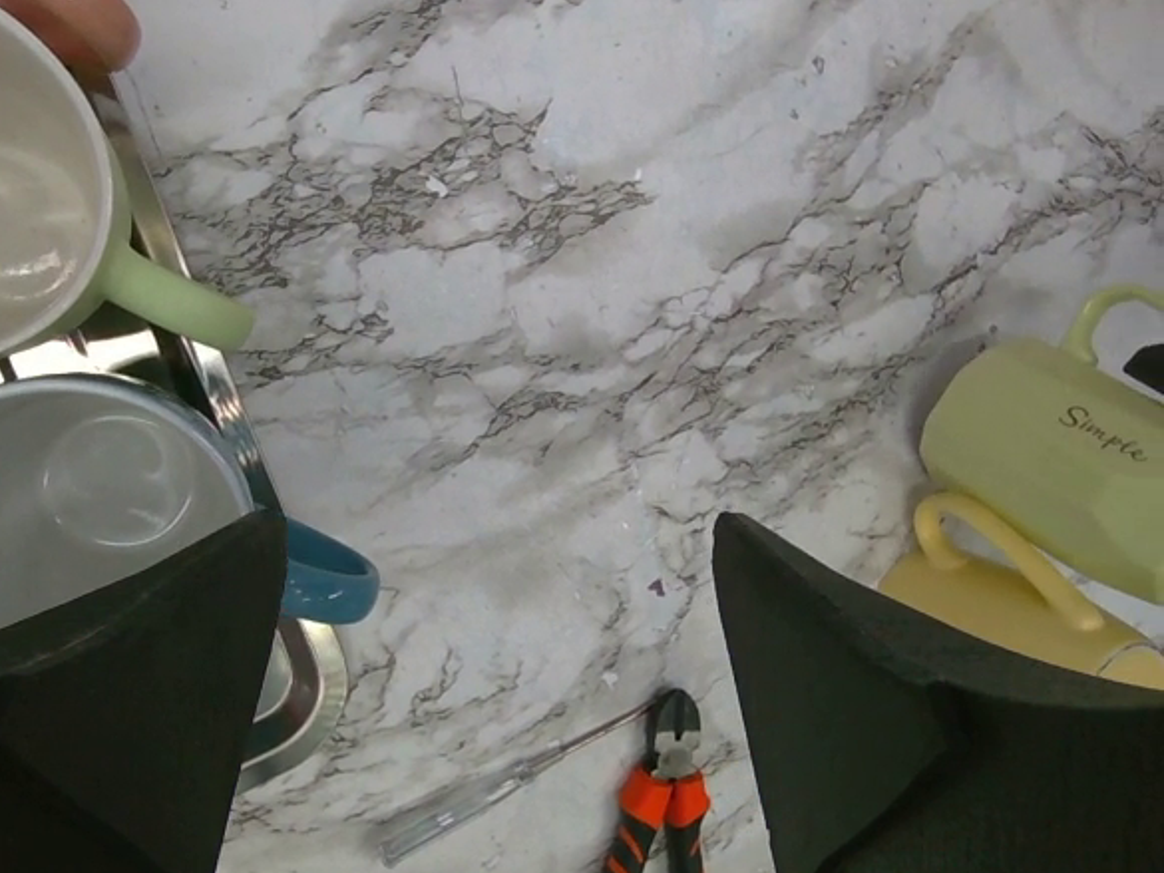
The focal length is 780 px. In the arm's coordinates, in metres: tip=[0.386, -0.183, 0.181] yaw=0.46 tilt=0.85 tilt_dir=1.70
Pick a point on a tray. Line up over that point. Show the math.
Tray: pixel (303, 691)
Where the gripper would land: (370, 446)
Error right in the picture ≈ -0.028 m
Error up in the picture ≈ -0.093 m
Picture right, in the arm's axes = (cos(yaw), sin(yaw)) = (cos(0.46), sin(0.46)) = (0.896, 0.444)
Picture up, in the arm's axes = (-sin(yaw), cos(yaw)) = (-0.444, 0.896)
Move = error right · picture right + error up · picture up = -0.028 · (0.896, 0.444) + (-0.093) · (-0.444, 0.896) = (0.016, -0.096) m
New position = tip + move = (0.386, -0.183) + (0.016, -0.096) = (0.402, -0.279) m
Length of the move = √(0.016² + (-0.096)²) = 0.097 m
Lined up before the move (within 0.02 m)? 0.097 ≥ 0.02, so no
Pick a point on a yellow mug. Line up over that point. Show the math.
Yellow mug: pixel (1029, 611)
Where the gripper would land: (370, 446)
Error right in the picture ≈ 0.275 m
Error up in the picture ≈ -0.076 m
Picture right, in the arm's axes = (cos(yaw), sin(yaw)) = (cos(0.46), sin(0.46)) = (0.896, 0.444)
Picture up, in the arm's axes = (-sin(yaw), cos(yaw)) = (-0.444, 0.896)
Move = error right · picture right + error up · picture up = 0.275 · (0.896, 0.444) + (-0.076) · (-0.444, 0.896) = (0.280, 0.054) m
New position = tip + move = (0.386, -0.183) + (0.280, 0.054) = (0.666, -0.129) m
Length of the move = √(0.280² + 0.054²) = 0.285 m
Lined up before the move (within 0.02 m)? 0.285 ≥ 0.02, so no
